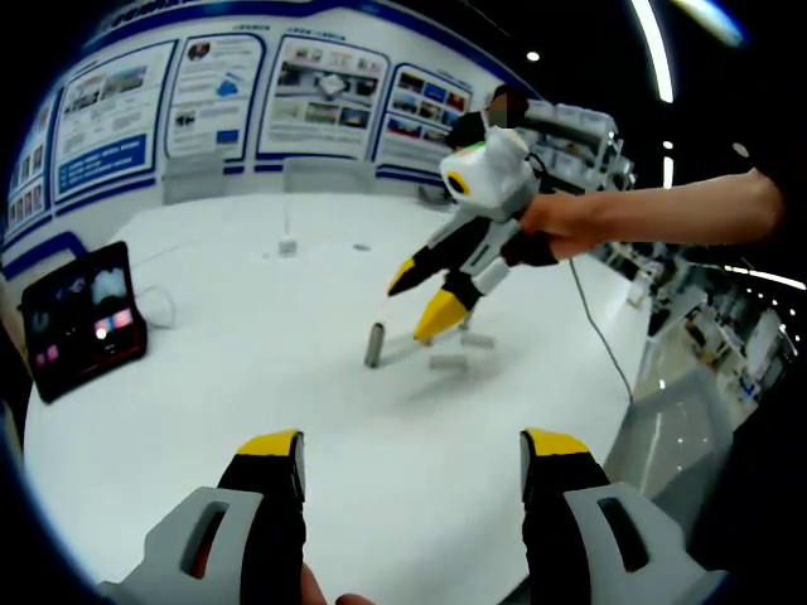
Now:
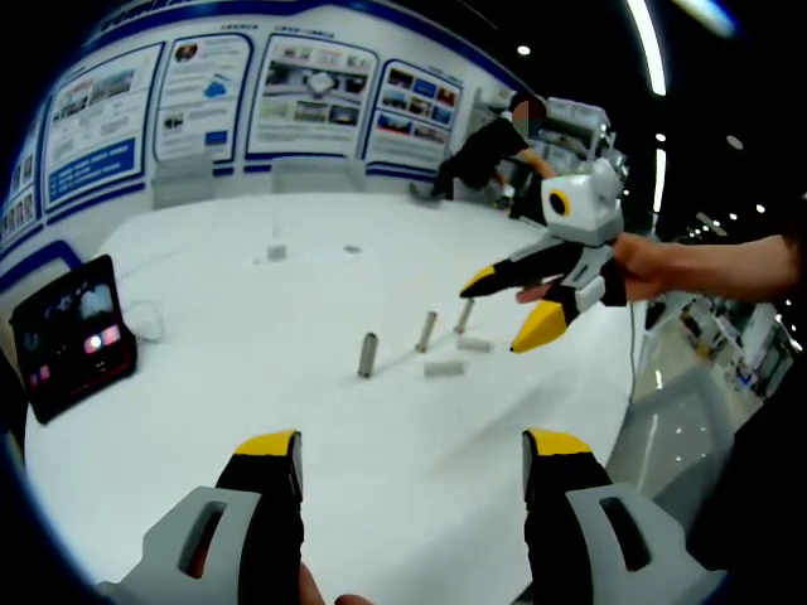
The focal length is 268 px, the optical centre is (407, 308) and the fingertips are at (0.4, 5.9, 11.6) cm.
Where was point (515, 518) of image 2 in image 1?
[513, 518]
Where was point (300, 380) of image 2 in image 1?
[307, 369]
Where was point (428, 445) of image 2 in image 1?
[431, 440]
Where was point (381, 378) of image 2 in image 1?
[387, 369]
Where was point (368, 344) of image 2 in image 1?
[376, 334]
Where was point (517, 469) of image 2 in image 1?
[516, 469]
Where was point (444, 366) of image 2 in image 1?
[449, 359]
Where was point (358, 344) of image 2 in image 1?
[366, 334]
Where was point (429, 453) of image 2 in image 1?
[432, 447]
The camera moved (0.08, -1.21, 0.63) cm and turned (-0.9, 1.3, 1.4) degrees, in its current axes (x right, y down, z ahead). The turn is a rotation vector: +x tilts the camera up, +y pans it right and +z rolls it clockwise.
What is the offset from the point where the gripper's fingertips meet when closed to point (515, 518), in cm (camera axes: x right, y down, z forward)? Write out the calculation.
Match in image 1: (513, 518)
Lens distortion: too large to triangulate
Estimated depth ~ 17.1 cm
Right of the camera ~ 9.7 cm
Down from the camera ~ 19.0 cm
From the fingertips = (right, down, depth) - fingertips = (9.7, 19.0, 17.1) - (0.4, 5.9, 11.6) = (9.3, 13.1, 5.5) cm
Between the fingers? no
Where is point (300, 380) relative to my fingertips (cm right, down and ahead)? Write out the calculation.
Match in image 1: (307, 369)
Lens distortion: too large to triangulate
Estimated depth ~ 25.9 cm
Right of the camera ~ -11.3 cm
Down from the camera ~ 7.5 cm
From the fingertips = (right, down, depth) - fingertips = (-11.3, 7.5, 25.9) - (0.4, 5.9, 11.6) = (-11.7, 1.6, 14.3) cm
Between the fingers? no
